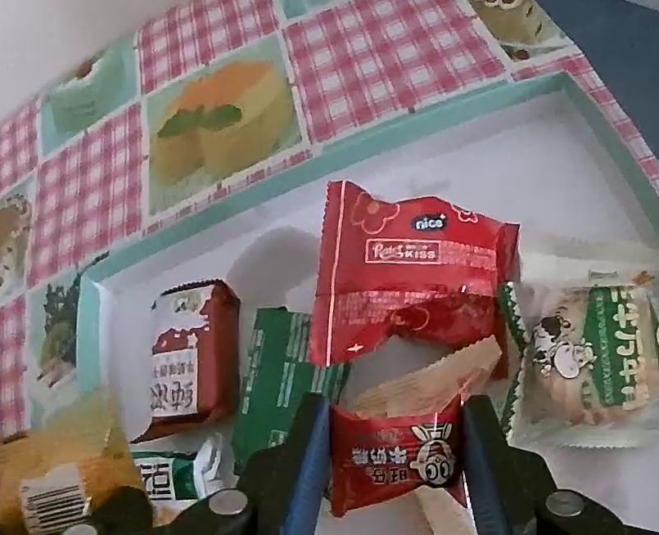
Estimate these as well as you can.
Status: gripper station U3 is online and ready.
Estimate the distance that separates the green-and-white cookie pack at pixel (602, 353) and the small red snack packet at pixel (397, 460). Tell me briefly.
Roughly 0.090 metres.
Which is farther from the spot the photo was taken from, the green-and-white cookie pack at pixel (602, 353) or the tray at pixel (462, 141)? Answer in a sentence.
The tray is more distant.
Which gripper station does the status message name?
U3
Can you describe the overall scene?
A gripper is holding a small red packet over a white box with a pale green rim. Several other wrapped snacks lie in and around the box, in red, green, tan and yellow packaging. The box sits on a tablecloth with pink checks and food pictures.
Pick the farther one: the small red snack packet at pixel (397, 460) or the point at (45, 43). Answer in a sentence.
The point at (45, 43) is further.
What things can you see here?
Wrapped snacks, a shallow box, a patterned tablecloth, gripper jaws
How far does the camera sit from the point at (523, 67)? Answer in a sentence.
That's 0.261 metres.
